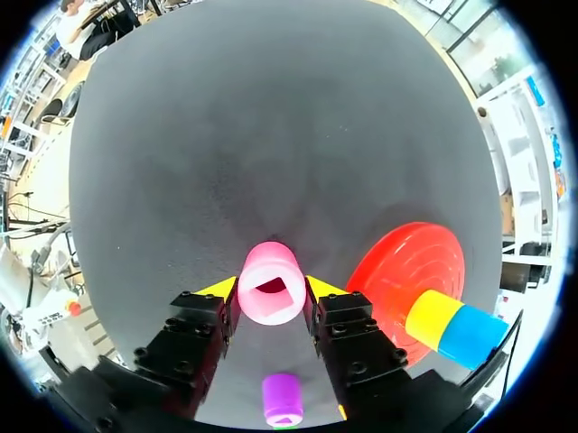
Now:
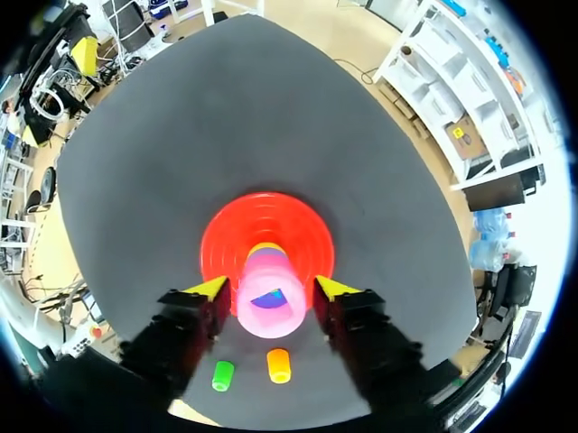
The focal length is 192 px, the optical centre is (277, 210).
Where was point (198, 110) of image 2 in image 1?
[376, 70]
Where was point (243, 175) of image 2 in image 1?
[427, 189]
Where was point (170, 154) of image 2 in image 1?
[334, 100]
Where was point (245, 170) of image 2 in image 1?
[429, 183]
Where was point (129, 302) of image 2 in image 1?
[151, 316]
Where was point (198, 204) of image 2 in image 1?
[371, 202]
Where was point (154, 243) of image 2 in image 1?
[261, 239]
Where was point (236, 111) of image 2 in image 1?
[420, 103]
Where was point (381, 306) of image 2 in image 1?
on the gripper
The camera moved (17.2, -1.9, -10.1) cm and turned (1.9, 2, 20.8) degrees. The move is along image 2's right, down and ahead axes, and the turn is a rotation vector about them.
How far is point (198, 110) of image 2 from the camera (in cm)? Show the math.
Same point in image 1: (376, 70)
Lens distortion: too large to triangulate
Estimated depth ≈ 25.9 cm
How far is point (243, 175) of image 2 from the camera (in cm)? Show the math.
Same point in image 1: (427, 189)
Lens distortion: too large to triangulate
Estimated depth ≈ 25.2 cm
